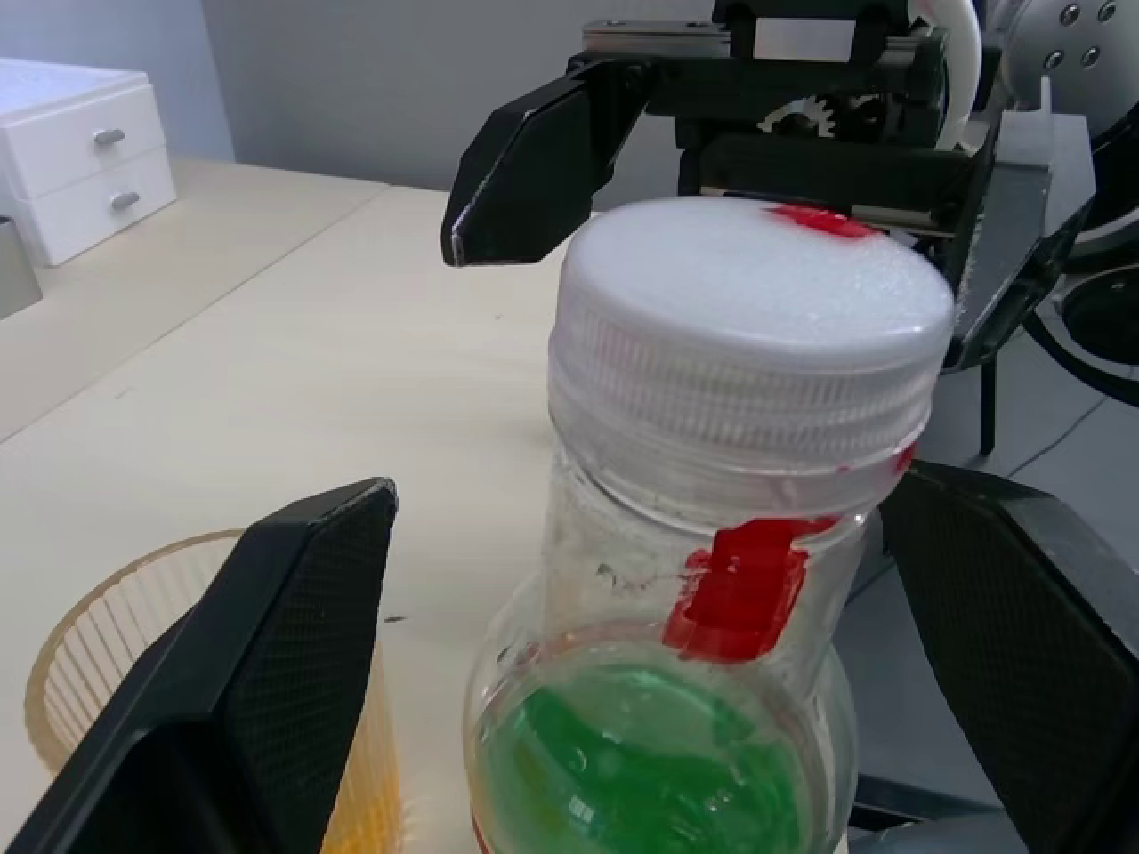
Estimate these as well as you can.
**Grasp planning: width of the white cap @ column 750, row 347? (in mm) Leave out the unit.**
36

